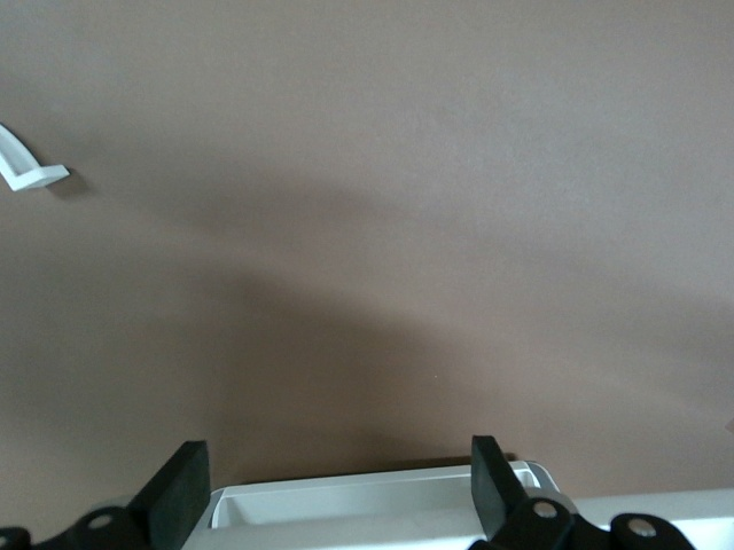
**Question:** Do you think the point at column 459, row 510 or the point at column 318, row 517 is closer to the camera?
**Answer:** The point at column 459, row 510

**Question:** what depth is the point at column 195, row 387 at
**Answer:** About 0.350 m

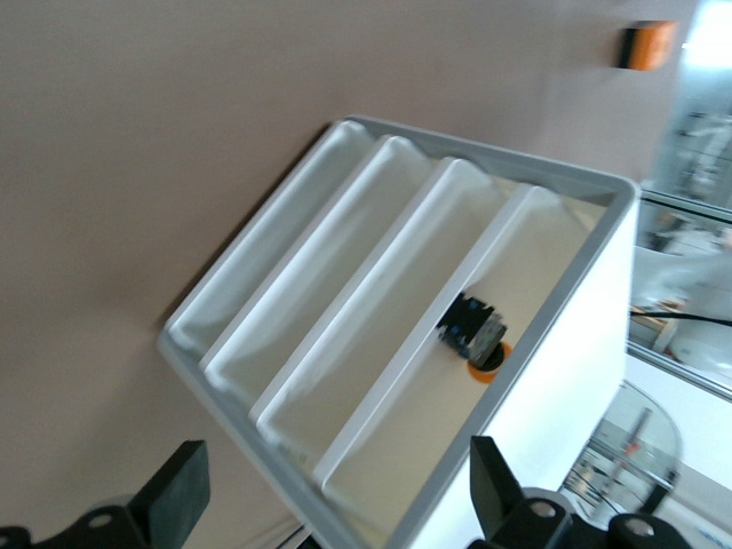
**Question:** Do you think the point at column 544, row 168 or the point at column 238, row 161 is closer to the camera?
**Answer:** The point at column 544, row 168

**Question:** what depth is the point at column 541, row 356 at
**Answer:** About 0.251 m

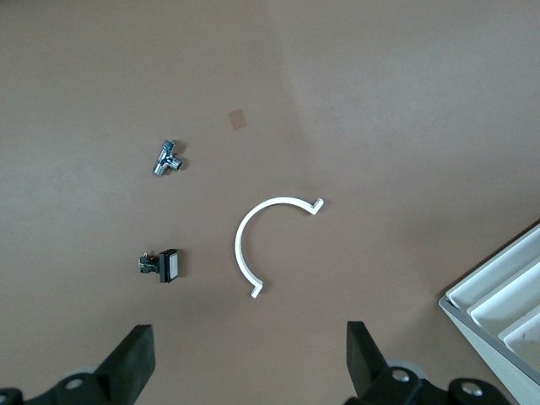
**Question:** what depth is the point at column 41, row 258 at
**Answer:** About 0.566 m

